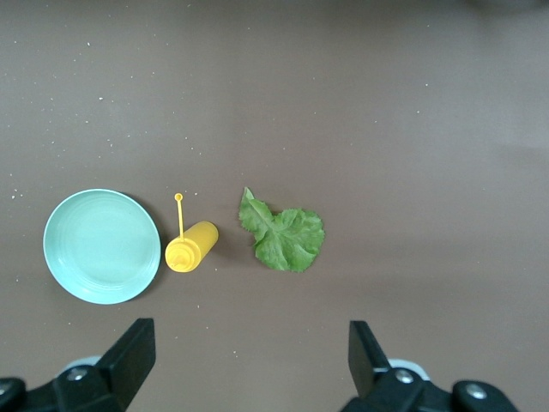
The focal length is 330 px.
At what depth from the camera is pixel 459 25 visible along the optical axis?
0.54 m

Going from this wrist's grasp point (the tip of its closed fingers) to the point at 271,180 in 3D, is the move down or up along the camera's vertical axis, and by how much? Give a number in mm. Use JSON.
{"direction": "up", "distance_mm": 106}

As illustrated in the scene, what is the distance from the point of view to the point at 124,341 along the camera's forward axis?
12.7 cm

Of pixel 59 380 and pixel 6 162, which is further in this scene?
pixel 6 162

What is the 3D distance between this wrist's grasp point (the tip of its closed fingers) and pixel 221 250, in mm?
426

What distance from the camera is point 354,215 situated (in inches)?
22.59

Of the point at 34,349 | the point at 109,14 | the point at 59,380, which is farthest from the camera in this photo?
the point at 34,349

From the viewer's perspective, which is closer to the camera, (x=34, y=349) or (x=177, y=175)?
(x=177, y=175)

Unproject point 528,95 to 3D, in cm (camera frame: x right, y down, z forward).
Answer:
(42.2, -18.7, 55.0)

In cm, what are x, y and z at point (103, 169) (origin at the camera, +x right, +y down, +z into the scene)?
(-29.7, -6.5, 56.5)

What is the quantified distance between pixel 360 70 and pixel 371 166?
159 mm

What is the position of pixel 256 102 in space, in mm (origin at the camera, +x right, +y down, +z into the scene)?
(-34, -175, 552)

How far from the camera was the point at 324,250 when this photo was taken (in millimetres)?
581

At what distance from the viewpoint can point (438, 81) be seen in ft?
1.80

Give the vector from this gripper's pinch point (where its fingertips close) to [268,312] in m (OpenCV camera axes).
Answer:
(-0.005, 0.129, 0.430)

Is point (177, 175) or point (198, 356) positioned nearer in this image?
point (177, 175)

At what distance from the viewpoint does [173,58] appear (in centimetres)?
54.4

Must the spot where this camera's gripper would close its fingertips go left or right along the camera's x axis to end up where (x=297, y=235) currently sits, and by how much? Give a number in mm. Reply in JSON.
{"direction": "right", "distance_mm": 46}

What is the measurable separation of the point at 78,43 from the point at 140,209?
29.0 cm

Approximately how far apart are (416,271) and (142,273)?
0.48m

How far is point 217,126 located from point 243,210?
148 millimetres

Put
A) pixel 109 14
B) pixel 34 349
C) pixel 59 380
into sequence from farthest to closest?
1. pixel 34 349
2. pixel 109 14
3. pixel 59 380

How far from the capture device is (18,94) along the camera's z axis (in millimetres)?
551

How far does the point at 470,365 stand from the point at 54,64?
2.946 feet

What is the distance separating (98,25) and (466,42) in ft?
1.99

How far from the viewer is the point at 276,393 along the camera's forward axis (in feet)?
2.01

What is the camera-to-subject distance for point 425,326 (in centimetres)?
59.6
